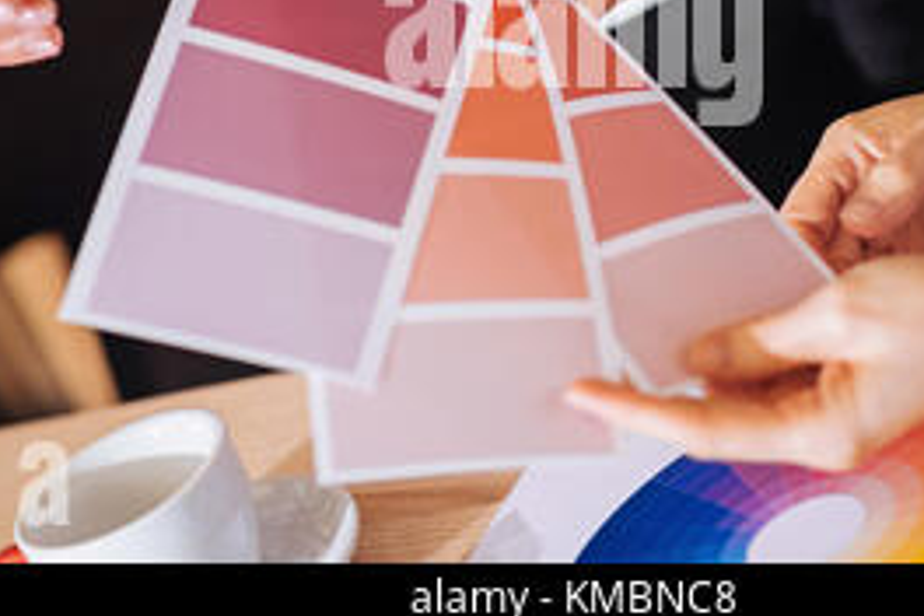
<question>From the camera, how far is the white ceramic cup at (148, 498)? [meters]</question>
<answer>0.855 meters</answer>
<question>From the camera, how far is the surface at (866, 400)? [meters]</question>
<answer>0.788 meters</answer>
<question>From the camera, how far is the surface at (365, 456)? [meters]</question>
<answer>0.749 meters</answer>
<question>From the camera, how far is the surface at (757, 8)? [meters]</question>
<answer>1.149 meters</answer>
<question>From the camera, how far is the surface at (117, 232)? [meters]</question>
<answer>0.743 meters</answer>
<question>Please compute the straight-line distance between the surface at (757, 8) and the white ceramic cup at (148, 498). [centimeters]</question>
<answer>41.4 centimeters</answer>
